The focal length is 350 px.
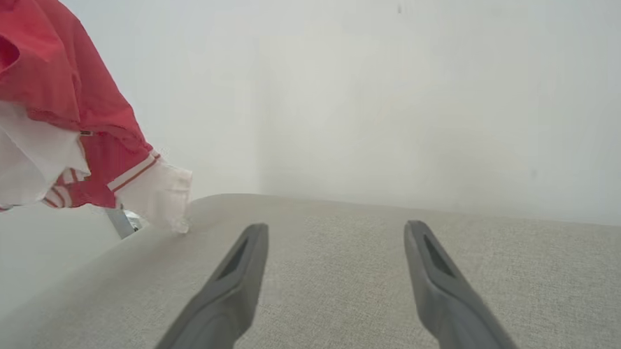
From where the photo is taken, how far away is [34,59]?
29.1 centimetres

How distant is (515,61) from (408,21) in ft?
0.523

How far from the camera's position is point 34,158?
0.326 metres

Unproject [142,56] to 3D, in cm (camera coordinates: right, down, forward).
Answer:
(-39.8, -27.8, 89.3)

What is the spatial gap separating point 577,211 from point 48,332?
69.3cm

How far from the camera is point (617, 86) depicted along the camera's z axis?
38.1cm

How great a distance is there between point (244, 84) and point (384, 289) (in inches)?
22.23

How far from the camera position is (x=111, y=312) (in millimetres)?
373

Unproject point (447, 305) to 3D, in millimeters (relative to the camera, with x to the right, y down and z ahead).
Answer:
(31, 30, 72)

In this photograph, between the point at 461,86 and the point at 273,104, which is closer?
the point at 461,86

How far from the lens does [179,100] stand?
2.872 feet

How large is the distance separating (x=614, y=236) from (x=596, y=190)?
17.8 cm

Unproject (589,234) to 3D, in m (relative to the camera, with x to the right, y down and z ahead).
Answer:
(0.274, 0.056, 0.297)

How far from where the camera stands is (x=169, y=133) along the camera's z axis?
95.3cm

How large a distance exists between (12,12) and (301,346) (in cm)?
35.3

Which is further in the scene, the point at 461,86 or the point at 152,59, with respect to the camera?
the point at 152,59

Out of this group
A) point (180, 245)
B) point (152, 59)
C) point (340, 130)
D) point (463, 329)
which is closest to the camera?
point (463, 329)

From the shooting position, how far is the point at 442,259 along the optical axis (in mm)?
86

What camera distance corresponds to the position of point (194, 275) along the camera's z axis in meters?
0.395

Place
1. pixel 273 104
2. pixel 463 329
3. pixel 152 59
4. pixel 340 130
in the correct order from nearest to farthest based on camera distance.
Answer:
pixel 463 329 < pixel 340 130 < pixel 273 104 < pixel 152 59

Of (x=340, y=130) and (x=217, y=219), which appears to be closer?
(x=217, y=219)

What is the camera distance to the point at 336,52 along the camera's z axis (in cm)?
58.9

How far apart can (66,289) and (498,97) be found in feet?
2.117
